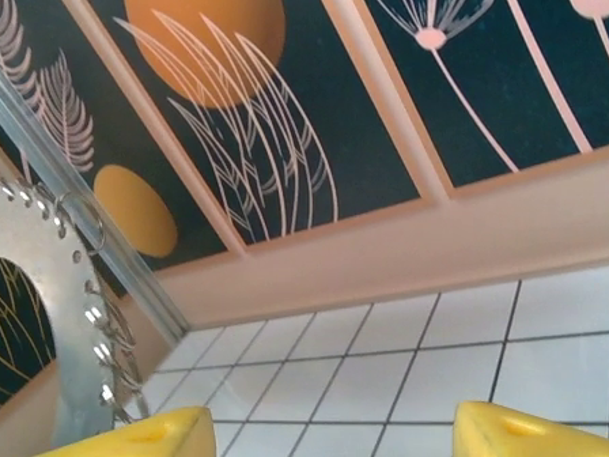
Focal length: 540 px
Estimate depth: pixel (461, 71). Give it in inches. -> Approx. 21.2 in
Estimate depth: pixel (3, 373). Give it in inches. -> Approx. 32.0 in
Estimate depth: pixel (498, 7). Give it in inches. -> Approx. 19.3 in
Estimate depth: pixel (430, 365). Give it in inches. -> Approx. 21.7 in
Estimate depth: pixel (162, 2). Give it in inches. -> Approx. 26.1 in
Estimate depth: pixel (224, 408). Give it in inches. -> Approx. 27.1 in
